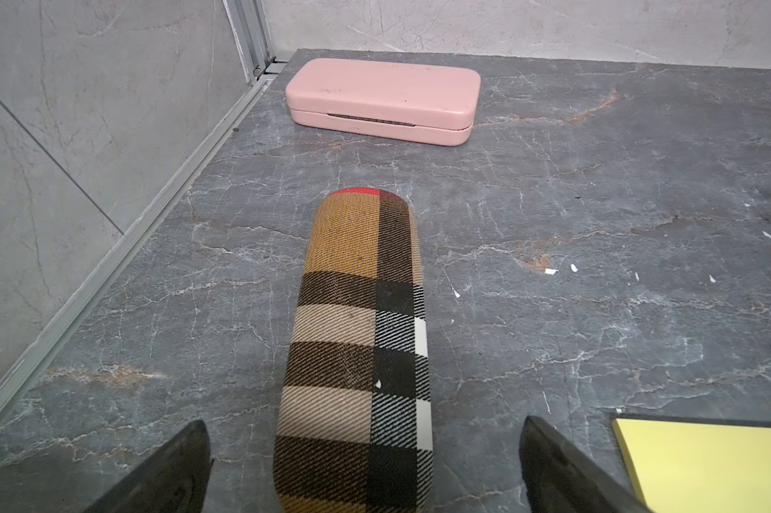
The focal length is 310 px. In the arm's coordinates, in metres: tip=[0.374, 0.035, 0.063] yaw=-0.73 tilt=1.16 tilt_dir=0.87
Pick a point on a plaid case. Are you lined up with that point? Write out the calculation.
Plaid case: at (354, 367)
Where the gripper would land, going straight down: (367, 452)
Error right in the picture ~ -0.004 m
Error up in the picture ~ 0.027 m
Picture right, in the arm's axes = (cos(yaw), sin(yaw)) = (cos(-0.73), sin(-0.73)) = (0.745, -0.667)
Picture up, in the arm's axes = (-sin(yaw), cos(yaw)) = (0.667, 0.745)
Move = error right * picture right + error up * picture up = -0.004 * (0.745, -0.667) + 0.027 * (0.667, 0.745) = (0.015, 0.023) m
Goal = tip + move = (0.374, 0.035) + (0.015, 0.023) = (0.389, 0.058) m
Length of the move = sqrt(0.015**2 + 0.023**2) = 0.027 m
Lined up (within 0.02 m)? 0.027 >= 0.02, so no
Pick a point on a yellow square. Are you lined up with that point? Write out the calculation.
Yellow square: at (715, 481)
Where the gripper would land, going straight down: (367, 452)
Error right in the picture ~ 0.132 m
Error up in the picture ~ -0.005 m
Picture right, in the arm's axes = (cos(yaw), sin(yaw)) = (cos(-0.73), sin(-0.73)) = (0.745, -0.667)
Picture up, in the arm's axes = (-sin(yaw), cos(yaw)) = (0.667, 0.745)
Move = error right * picture right + error up * picture up = 0.132 * (0.745, -0.667) + (-0.005) * (0.667, 0.745) = (0.095, -0.092) m
Goal = tip + move = (0.374, 0.035) + (0.095, -0.092) = (0.469, -0.057) m
Length of the move = sqrt(0.095**2 + (-0.092)**2) = 0.132 m
Lined up (within 0.02 m)? 0.132 >= 0.02, so no
